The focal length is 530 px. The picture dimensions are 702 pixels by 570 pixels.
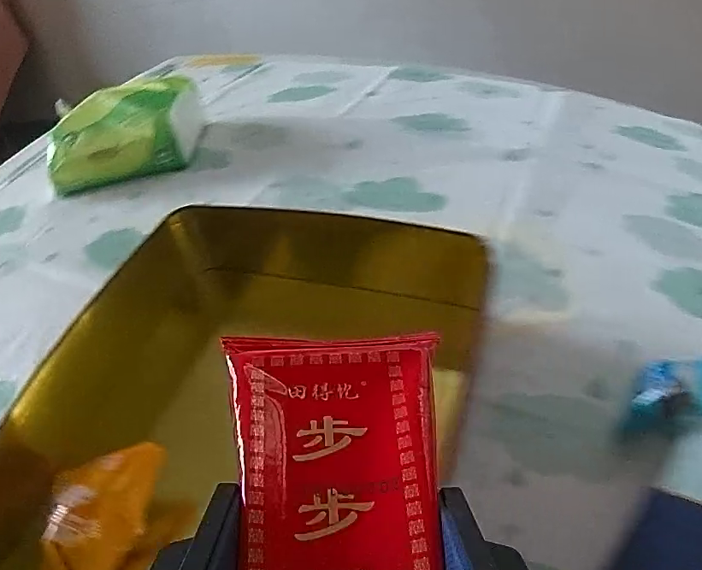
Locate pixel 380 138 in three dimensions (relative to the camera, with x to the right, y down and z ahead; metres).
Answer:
(0.024, -0.122, 0.426)

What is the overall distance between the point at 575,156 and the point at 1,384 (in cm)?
43.8

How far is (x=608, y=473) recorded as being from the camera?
0.636 feet

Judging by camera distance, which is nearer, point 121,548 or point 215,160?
point 121,548

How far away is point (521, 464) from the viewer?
203 mm

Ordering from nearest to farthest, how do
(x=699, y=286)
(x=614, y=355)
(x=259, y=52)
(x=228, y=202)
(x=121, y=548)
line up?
(x=121, y=548) → (x=614, y=355) → (x=699, y=286) → (x=228, y=202) → (x=259, y=52)

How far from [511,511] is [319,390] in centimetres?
11.5

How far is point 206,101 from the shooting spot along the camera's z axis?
55.0 centimetres

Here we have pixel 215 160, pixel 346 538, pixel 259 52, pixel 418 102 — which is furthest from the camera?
pixel 259 52

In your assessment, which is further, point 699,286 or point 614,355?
point 699,286

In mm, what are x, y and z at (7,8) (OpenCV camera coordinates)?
(-1414, -1244, 1661)

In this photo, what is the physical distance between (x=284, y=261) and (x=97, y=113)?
27.0 centimetres

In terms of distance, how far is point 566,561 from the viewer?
0.169 metres

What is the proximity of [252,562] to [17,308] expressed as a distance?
12.44 inches

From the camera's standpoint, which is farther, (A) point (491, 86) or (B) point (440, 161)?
(A) point (491, 86)

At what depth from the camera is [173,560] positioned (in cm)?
8.0

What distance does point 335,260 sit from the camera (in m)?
0.278

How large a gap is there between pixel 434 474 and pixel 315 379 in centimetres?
3.7

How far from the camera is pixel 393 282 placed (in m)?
0.274

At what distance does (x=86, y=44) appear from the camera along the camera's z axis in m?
1.704

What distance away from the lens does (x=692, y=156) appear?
1.263ft

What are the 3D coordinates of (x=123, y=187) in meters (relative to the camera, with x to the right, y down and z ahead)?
(-0.194, -0.089, 0.422)

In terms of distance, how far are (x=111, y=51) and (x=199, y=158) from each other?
1621 mm
